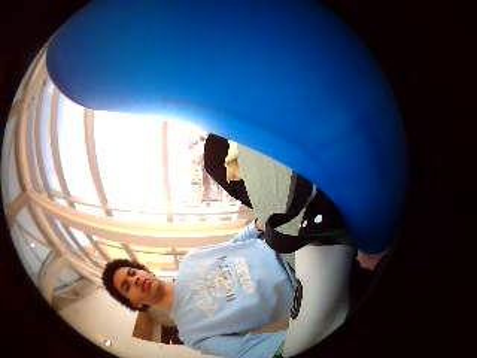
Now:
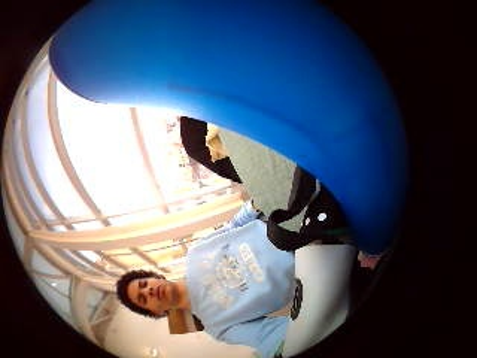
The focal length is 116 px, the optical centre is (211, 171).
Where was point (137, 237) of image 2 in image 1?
[135, 236]
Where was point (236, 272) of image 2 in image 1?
[226, 282]
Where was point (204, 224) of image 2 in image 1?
[204, 242]
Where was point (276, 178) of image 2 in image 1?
[277, 196]
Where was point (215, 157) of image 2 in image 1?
[230, 178]
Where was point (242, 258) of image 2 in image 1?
[235, 270]
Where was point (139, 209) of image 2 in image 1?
[144, 211]
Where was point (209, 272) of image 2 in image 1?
[200, 278]
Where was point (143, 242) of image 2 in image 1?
[139, 242]
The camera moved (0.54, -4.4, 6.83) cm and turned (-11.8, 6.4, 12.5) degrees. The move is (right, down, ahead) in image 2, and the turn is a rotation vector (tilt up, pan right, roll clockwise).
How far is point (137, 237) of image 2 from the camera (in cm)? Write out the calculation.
In image 1: (135, 236)
Lens distortion: too large to triangulate
Depth ≈ 114.3 cm
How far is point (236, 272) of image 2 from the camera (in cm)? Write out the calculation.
In image 1: (226, 282)
Lens distortion: too large to triangulate
Depth ≈ 30.0 cm
